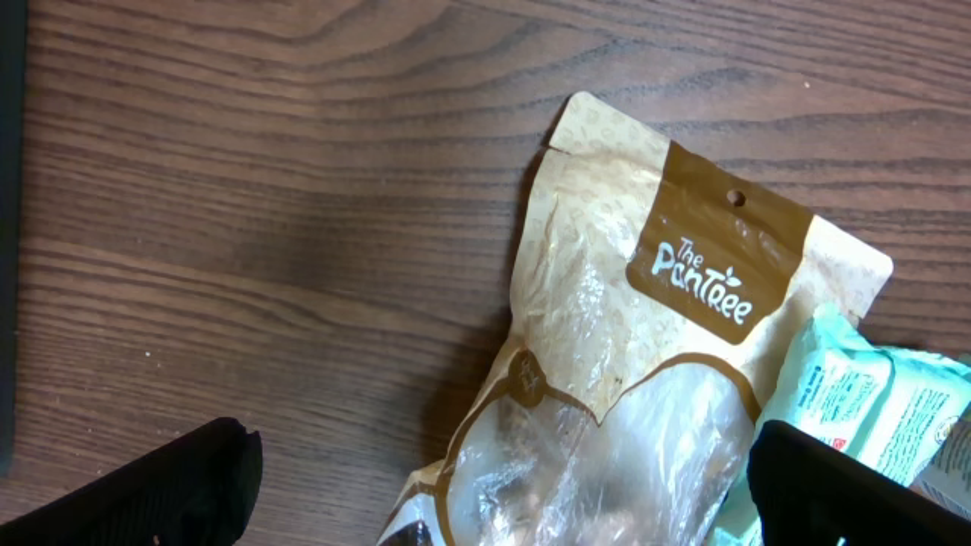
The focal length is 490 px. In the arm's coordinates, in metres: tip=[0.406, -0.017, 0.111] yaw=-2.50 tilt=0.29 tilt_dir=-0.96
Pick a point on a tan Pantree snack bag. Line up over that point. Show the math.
Tan Pantree snack bag: pixel (678, 267)
Going straight down, the gripper lands at: (482, 308)
Gap right in the image ≈ 0.073 m
Gap up in the image ≈ 0.022 m
Image right, in the arm's axes = (cos(yaw), sin(yaw)) = (cos(-2.50), sin(-2.50)) = (-0.801, -0.598)
Image up, in the arm's axes = (-sin(yaw), cos(yaw)) = (0.598, -0.801)
Move = gap right × image right + gap up × image up = 0.073 × (-0.801, -0.598) + 0.022 × (0.598, -0.801) = (-0.045, -0.061) m
Target = tip + move = (0.406, -0.017) + (-0.045, -0.061) = (0.361, -0.078) m
Distance to move = √((-0.045)² + (-0.061)²) = 0.076 m
Lined up to begin with (within 0.02 m)? 0.076 ≥ 0.02, so no
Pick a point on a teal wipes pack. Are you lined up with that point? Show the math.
Teal wipes pack: pixel (874, 399)
Going straight down, the gripper lands at: (482, 308)
Gap right in the image ≈ 0.147 m
Gap up in the image ≈ -0.026 m
Image right, in the arm's axes = (cos(yaw), sin(yaw)) = (cos(-2.50), sin(-2.50)) = (-0.801, -0.598)
Image up, in the arm's axes = (-sin(yaw), cos(yaw)) = (0.598, -0.801)
Move = gap right × image right + gap up × image up = 0.147 × (-0.801, -0.598) + (-0.026) × (0.598, -0.801) = (-0.133, -0.067) m
Target = tip + move = (0.406, -0.017) + (-0.133, -0.067) = (0.273, -0.084) m
Distance to move = √((-0.133)² + (-0.067)²) = 0.149 m
Lined up (within 0.02 m)? 0.149 ≥ 0.02, so no
